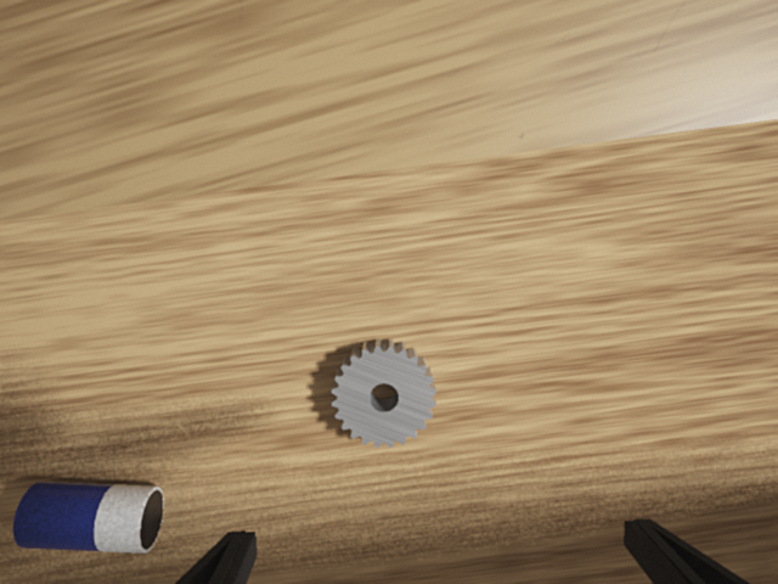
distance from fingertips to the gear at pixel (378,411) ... 12 centimetres
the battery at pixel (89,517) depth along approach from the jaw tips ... 11 centimetres
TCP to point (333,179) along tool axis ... 13 centimetres
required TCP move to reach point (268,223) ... left: 6 centimetres / up: 6 centimetres / forward: 13 centimetres
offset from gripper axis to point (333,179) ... left: 3 centimetres / up: 8 centimetres
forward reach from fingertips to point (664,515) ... 13 centimetres
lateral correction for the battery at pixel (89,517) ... left
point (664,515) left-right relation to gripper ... right
